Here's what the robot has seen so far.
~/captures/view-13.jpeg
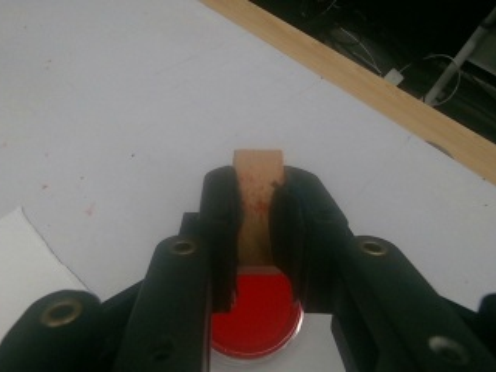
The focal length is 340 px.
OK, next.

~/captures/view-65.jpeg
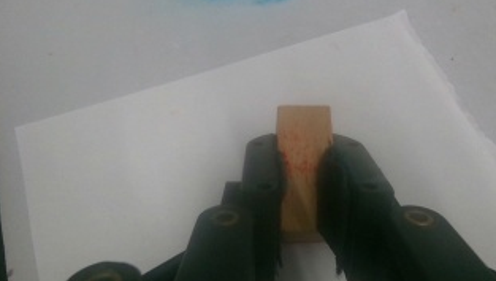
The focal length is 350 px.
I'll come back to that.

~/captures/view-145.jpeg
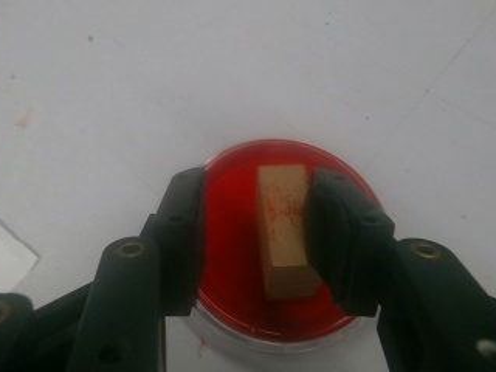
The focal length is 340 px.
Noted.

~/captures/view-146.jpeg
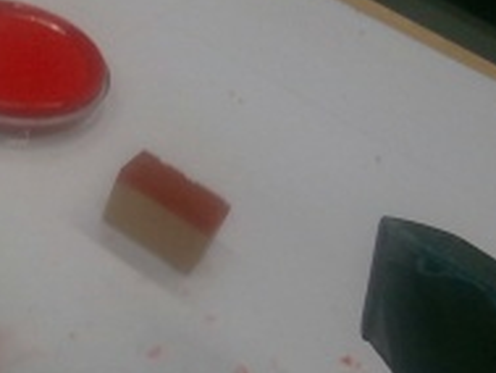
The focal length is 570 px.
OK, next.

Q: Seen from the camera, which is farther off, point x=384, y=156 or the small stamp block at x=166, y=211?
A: Point x=384, y=156
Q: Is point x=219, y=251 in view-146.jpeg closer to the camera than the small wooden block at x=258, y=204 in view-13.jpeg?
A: Nope
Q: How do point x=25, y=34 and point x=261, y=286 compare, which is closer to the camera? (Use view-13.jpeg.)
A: Point x=261, y=286
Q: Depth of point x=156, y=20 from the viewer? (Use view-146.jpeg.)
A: 309 millimetres
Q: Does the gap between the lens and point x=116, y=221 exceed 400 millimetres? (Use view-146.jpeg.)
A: Nope
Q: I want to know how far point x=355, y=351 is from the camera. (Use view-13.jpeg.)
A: 64 millimetres
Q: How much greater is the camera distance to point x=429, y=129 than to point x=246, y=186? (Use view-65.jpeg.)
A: 40 millimetres
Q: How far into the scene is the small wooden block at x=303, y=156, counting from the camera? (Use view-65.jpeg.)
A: 92 millimetres
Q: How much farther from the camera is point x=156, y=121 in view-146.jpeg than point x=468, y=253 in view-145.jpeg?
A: 106 millimetres
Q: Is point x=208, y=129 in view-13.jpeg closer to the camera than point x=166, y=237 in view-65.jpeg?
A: Nope
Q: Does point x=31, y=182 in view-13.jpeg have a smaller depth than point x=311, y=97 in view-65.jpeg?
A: Nope
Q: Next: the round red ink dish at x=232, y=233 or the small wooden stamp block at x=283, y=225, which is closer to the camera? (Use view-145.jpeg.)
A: The small wooden stamp block
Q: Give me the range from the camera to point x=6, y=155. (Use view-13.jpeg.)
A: 265 millimetres
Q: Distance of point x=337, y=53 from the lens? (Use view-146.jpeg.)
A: 363 millimetres
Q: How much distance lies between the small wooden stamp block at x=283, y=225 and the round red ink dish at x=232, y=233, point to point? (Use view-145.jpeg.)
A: 36 millimetres
